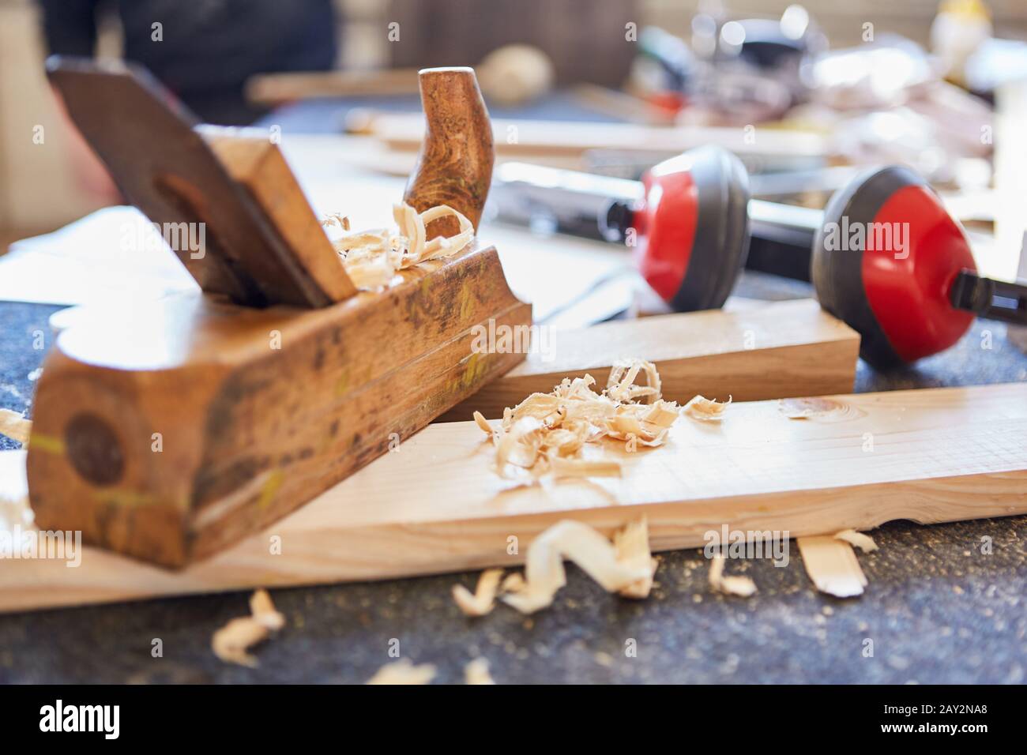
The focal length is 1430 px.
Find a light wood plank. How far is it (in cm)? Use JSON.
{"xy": [691, 358], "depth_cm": 70.7}
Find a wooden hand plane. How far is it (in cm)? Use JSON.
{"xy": [253, 330], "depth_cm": 55.6}
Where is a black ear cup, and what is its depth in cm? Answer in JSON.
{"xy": [848, 260], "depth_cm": 72.7}
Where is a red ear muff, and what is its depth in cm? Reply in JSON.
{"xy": [893, 266], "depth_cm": 71.7}
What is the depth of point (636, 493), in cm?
59.2
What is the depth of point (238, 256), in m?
0.57
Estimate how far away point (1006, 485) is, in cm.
62.5
